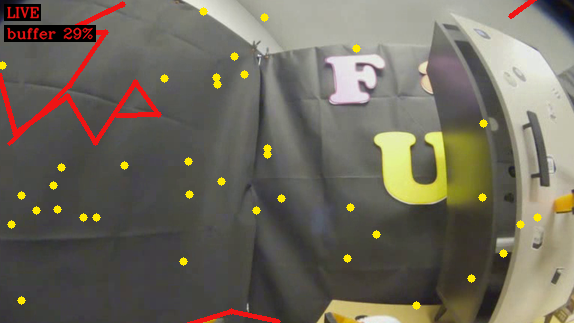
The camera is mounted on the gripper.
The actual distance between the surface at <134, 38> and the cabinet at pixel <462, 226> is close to 1202 millimetres.
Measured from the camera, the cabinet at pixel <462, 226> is 514 millimetres away.
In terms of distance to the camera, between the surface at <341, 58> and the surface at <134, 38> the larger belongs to the surface at <341, 58>.
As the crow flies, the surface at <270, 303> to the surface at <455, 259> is 870 millimetres.
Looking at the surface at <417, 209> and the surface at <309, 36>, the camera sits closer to the surface at <417, 209>.
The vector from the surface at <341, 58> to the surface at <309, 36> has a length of 1907 millimetres.
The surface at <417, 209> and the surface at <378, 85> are 683 millimetres apart.
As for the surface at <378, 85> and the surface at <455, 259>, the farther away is the surface at <378, 85>.
